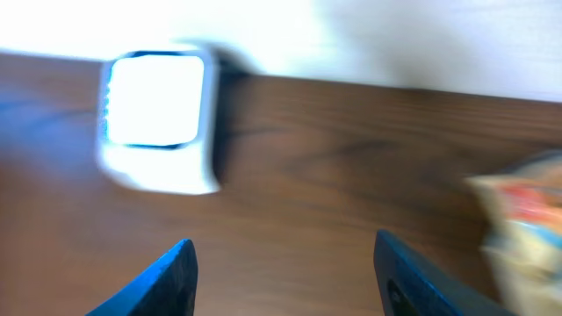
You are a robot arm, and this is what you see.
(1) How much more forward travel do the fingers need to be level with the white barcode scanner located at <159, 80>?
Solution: 0.192 m
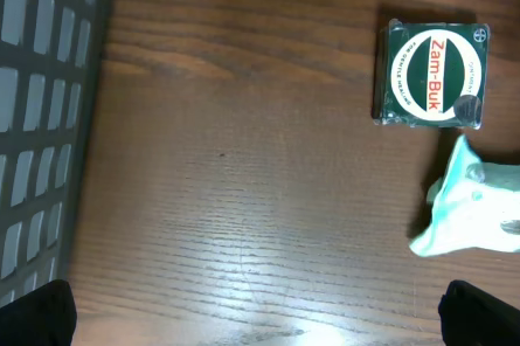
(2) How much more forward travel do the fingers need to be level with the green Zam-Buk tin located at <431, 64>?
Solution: 0.167 m
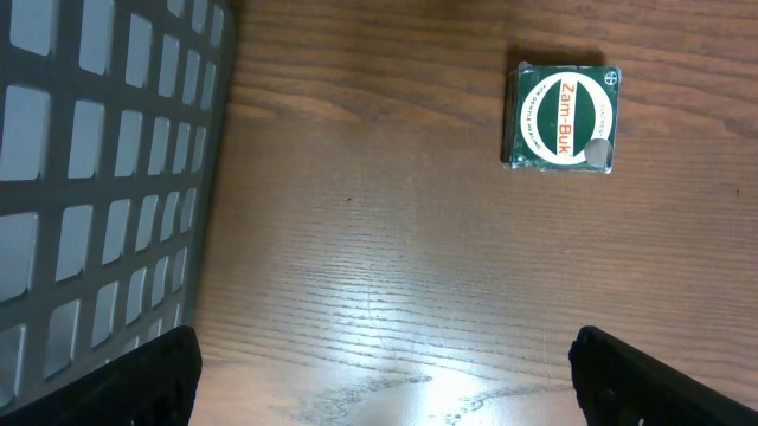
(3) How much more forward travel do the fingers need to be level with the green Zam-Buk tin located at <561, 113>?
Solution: 0.166 m
